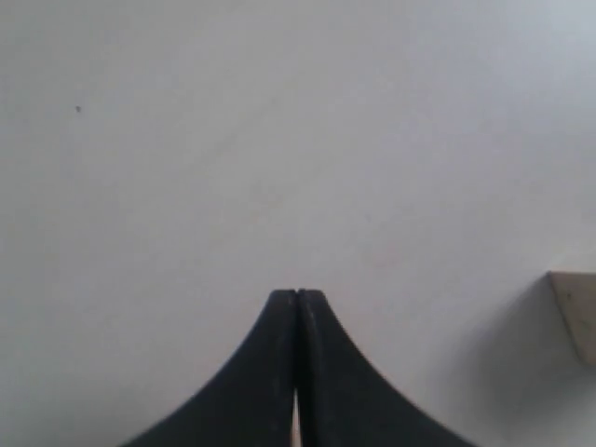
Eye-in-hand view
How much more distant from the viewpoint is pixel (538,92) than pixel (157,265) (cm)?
Roughly 3.2 cm farther from the camera.
